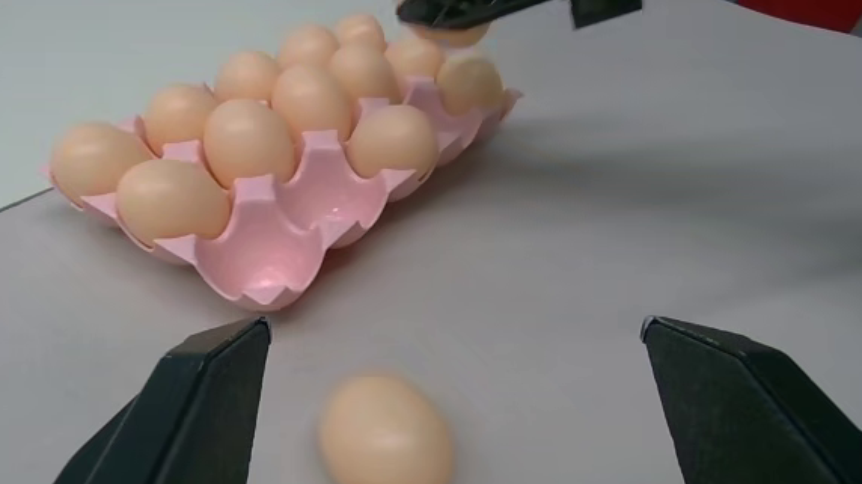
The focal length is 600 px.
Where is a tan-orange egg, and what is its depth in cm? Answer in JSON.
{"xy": [97, 153], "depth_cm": 25.0}
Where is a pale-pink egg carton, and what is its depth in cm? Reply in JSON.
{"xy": [265, 260], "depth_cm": 25.3}
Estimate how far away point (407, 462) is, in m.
0.170
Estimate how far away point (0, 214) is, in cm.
28.1
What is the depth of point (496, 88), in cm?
33.5
